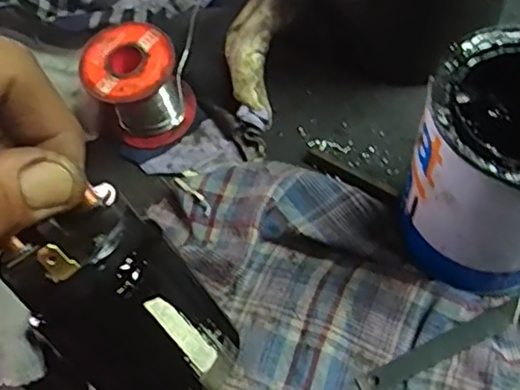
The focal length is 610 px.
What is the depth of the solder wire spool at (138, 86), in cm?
36.3
